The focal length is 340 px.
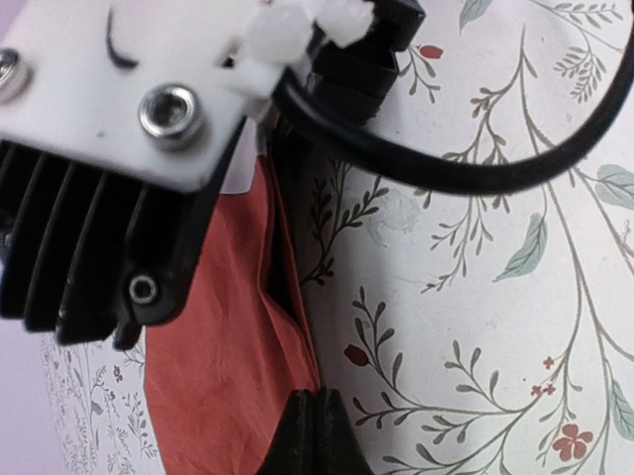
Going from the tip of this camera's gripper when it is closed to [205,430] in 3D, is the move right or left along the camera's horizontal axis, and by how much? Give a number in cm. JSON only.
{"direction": "left", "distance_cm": 6.5}

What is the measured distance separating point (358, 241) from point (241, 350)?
78 millimetres

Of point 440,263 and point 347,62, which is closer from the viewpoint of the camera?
point 347,62

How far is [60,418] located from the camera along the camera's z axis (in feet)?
1.167

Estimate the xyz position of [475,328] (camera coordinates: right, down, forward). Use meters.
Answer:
(0.058, 0.034, 0.109)

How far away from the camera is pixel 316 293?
0.478 ft

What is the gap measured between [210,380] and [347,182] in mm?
129

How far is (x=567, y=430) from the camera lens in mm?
84

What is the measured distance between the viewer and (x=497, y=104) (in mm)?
110

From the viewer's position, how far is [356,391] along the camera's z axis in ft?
0.431

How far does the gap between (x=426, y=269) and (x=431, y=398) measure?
51mm

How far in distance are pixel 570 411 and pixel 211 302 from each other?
172mm

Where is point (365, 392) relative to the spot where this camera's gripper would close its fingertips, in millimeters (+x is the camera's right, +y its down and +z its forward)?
(21, 15, 35)

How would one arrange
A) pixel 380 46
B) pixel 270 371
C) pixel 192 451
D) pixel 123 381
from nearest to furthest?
1. pixel 380 46
2. pixel 270 371
3. pixel 192 451
4. pixel 123 381

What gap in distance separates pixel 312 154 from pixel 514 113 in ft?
0.294

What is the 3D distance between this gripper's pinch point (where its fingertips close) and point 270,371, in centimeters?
5.1

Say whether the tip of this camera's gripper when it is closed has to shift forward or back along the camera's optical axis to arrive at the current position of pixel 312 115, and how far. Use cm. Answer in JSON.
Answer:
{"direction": "back", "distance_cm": 4.5}

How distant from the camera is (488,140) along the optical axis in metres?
0.112

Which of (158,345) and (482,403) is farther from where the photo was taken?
(158,345)

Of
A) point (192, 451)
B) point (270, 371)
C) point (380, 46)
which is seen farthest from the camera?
point (192, 451)

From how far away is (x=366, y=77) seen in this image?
0.295ft

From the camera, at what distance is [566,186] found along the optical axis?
9.6 cm

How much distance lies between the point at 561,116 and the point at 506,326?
0.261ft

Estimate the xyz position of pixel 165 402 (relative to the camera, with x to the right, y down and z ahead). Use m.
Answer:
(-0.099, 0.114, 0.192)

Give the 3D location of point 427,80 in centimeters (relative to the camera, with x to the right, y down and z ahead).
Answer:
(4.7, -6.3, 12.6)

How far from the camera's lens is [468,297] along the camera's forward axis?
112 millimetres

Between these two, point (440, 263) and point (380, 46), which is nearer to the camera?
point (380, 46)
